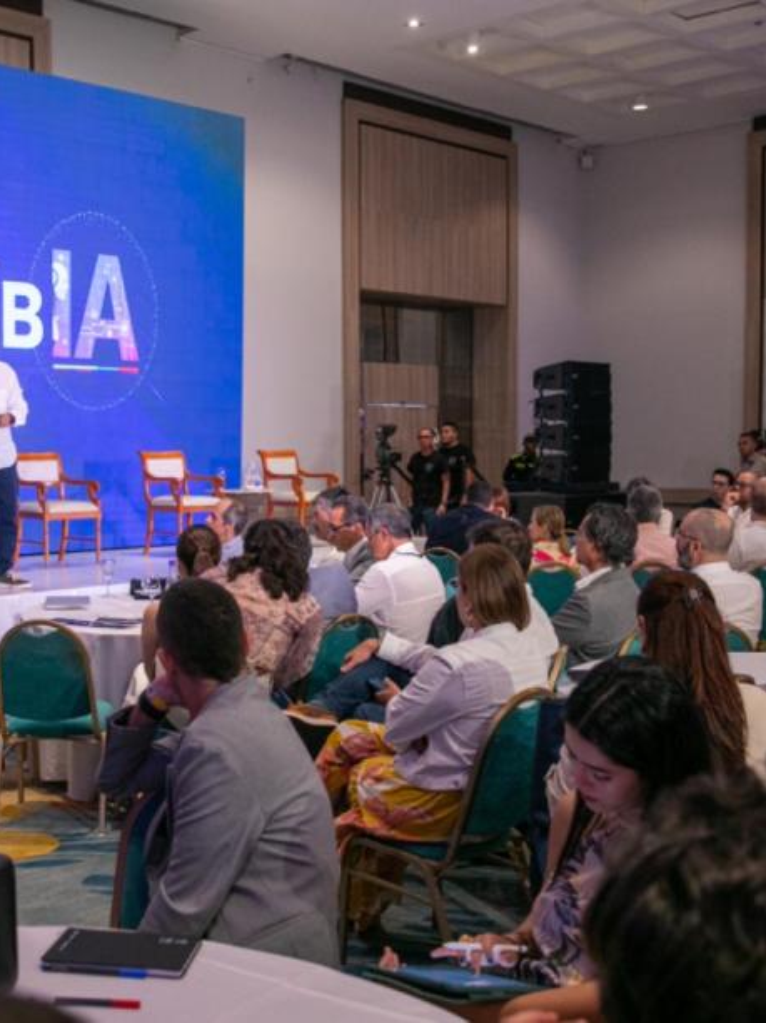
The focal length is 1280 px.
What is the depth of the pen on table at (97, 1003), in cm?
174.4
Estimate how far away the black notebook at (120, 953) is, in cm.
188.5
